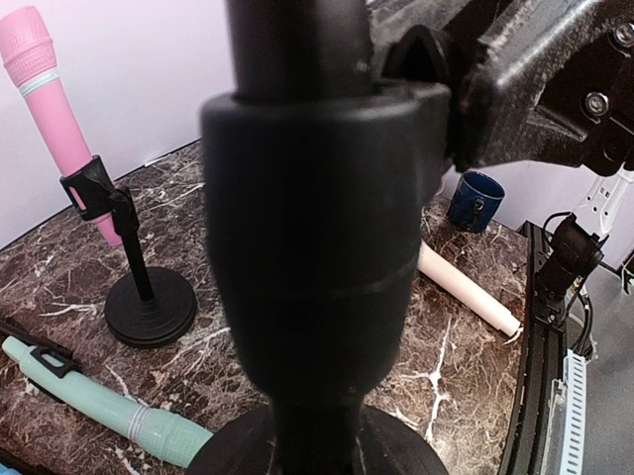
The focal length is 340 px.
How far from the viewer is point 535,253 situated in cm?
56.3

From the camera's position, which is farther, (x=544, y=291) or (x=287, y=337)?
(x=544, y=291)

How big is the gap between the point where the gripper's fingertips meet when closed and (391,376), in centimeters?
28.6

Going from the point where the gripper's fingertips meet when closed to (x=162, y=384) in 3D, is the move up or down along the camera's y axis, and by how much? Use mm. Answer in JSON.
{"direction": "down", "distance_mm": 93}

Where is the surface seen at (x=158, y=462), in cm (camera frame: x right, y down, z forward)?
(-13.5, 20.1, 23.9)

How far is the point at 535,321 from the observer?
0.428m

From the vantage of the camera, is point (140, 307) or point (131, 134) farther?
point (131, 134)

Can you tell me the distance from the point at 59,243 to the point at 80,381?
0.871ft

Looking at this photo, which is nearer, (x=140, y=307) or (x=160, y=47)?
(x=140, y=307)

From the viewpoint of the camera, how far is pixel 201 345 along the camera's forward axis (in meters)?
0.342

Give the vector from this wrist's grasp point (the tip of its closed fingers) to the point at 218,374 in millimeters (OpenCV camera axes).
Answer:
(-95, 85, 229)

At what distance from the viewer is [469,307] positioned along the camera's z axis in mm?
432

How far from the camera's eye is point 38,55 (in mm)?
174

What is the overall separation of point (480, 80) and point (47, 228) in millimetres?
586

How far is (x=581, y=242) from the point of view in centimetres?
38.2

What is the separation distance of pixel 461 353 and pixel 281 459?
38.3cm

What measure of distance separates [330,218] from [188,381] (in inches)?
13.21

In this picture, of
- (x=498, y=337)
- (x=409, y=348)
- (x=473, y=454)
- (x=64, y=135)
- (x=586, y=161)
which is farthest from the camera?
(x=498, y=337)

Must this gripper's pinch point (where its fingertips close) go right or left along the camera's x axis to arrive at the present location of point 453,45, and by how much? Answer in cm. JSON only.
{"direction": "right", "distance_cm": 1.8}

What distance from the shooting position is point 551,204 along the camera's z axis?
2.021ft

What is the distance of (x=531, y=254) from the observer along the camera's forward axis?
56.2cm

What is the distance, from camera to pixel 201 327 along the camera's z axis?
0.361m

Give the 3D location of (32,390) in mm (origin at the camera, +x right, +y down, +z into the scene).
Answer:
(-293, 161, 251)

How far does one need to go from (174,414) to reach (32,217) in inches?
16.94

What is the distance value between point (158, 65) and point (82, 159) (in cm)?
40.9

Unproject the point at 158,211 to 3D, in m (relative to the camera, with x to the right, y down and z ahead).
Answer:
(-0.236, -0.043, 0.499)

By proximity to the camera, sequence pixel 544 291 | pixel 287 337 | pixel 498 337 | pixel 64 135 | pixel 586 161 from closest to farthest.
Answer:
pixel 287 337 → pixel 586 161 → pixel 64 135 → pixel 498 337 → pixel 544 291
